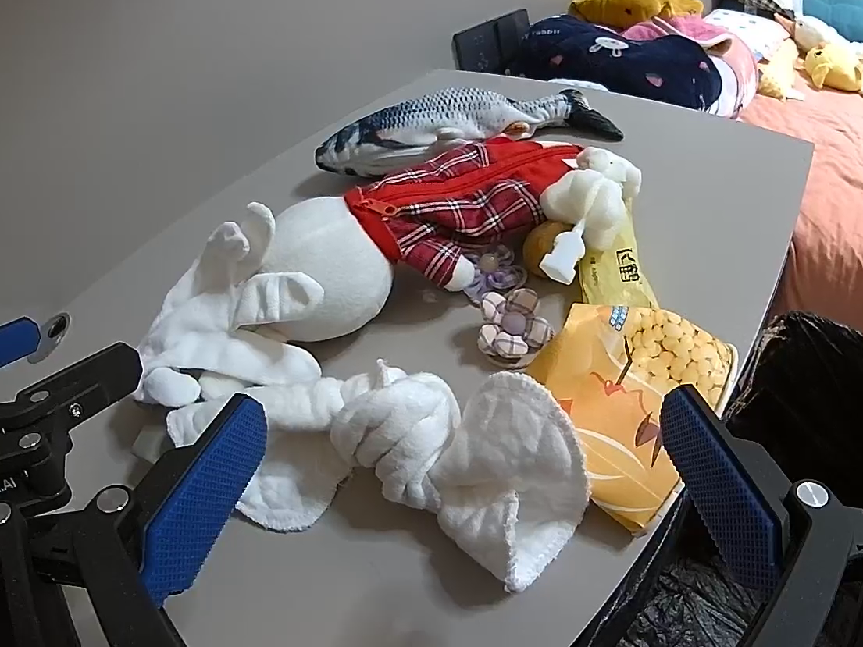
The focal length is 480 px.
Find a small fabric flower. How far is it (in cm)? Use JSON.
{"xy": [511, 332], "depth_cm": 24.6}
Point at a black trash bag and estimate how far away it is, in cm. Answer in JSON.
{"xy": [850, 413], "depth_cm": 28.3}
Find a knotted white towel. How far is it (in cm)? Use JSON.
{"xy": [499, 470], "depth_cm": 16.0}
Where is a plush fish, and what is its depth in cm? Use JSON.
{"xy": [404, 135], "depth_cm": 37.9}
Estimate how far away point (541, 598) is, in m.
0.150
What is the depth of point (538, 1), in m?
0.737
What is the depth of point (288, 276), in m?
0.222
